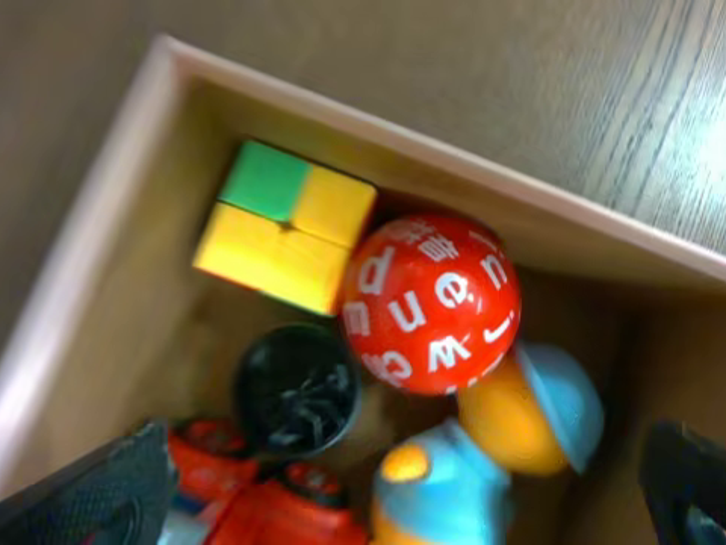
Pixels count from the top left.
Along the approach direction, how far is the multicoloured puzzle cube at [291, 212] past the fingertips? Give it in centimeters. The multicoloured puzzle cube at [291, 212] is 9.7 cm ahead.
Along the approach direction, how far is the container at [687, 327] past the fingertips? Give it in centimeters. The container at [687, 327] is 7.7 cm ahead.
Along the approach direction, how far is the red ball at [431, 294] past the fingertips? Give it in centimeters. The red ball at [431, 294] is 6.8 cm ahead.
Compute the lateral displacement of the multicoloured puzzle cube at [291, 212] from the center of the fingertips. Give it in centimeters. 4.3 cm to the left, more or less.
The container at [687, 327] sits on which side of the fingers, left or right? Right, that's it.
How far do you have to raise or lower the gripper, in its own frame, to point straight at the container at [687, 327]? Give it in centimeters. The TCP, moving up or down in the gripper frame to center on the container at [687, 327], needs to go 2.2 cm down.
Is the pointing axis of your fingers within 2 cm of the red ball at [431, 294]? yep
